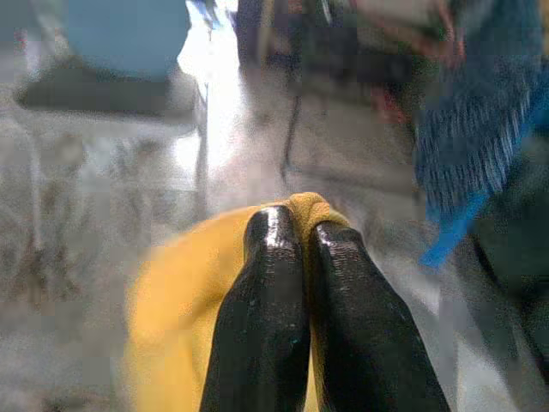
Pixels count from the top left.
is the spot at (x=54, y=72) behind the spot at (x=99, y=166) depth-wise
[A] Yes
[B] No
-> B
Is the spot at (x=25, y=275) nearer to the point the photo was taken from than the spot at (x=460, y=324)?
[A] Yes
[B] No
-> A
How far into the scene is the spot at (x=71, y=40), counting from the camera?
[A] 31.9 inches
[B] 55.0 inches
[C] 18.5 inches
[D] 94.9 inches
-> A
